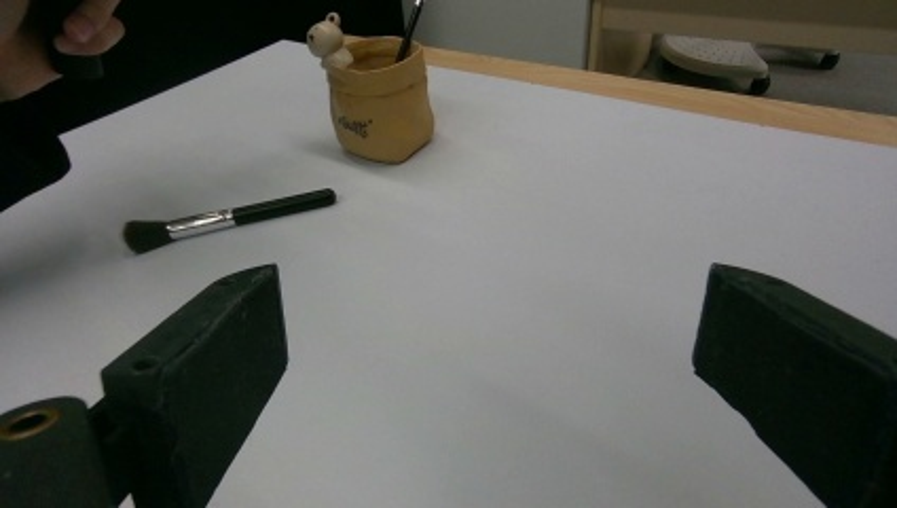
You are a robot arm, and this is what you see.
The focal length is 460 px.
The distance between the lens and the brush handle at <250, 214> is 13 in.
Edge to edge, the tan bag-shaped holder spans 3 in.
The range from the camera to the tan bag-shaped holder is 14 in.
